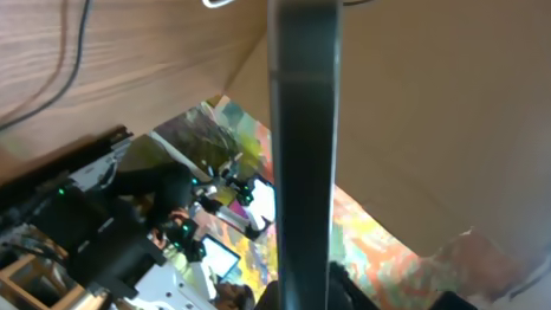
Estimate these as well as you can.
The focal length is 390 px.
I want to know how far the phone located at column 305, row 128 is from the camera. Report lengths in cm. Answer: roughly 5.2 cm
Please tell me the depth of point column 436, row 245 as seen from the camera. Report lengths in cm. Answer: roughly 88.9 cm
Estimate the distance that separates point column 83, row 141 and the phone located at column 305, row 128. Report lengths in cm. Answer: roughly 51.7 cm
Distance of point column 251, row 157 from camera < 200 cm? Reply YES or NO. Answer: NO
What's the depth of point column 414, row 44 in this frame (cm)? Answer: roughly 74.6 cm
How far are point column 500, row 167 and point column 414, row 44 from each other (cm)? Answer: roughly 31.6 cm
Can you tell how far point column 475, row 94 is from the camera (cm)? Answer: roughly 73.8 cm
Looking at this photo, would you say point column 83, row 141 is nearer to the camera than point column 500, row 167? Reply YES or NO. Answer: YES
